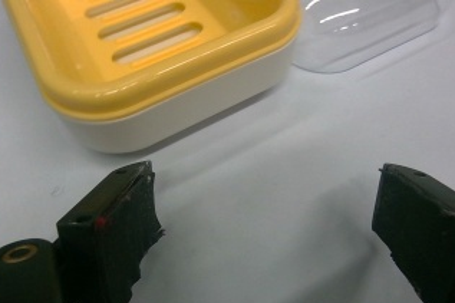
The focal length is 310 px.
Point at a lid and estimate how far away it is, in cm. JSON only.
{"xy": [363, 28], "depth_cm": 15.7}
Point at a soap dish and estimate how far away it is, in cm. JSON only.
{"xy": [155, 65], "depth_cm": 9.3}
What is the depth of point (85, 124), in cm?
9.4
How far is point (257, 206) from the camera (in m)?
0.113
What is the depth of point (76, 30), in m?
0.141
